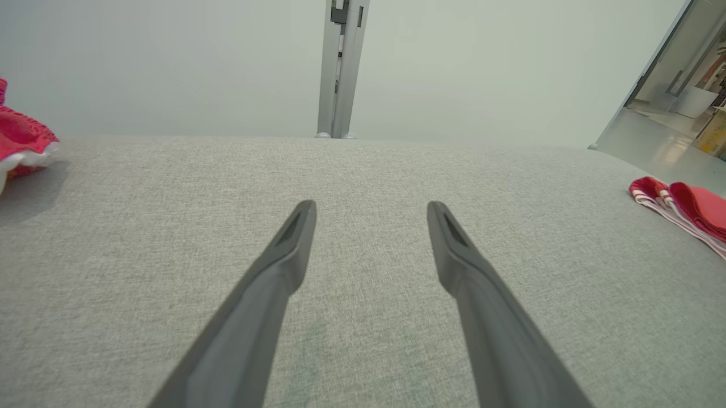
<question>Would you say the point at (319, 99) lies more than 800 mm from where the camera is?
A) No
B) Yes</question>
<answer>A</answer>
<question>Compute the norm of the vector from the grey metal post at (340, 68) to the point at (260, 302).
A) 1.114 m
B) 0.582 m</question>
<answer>B</answer>
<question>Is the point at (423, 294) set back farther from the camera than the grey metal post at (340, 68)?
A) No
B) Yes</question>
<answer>A</answer>
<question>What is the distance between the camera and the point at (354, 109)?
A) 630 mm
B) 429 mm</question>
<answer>A</answer>
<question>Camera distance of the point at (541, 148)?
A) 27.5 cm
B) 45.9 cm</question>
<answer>B</answer>
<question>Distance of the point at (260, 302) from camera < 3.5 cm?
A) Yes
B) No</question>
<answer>B</answer>
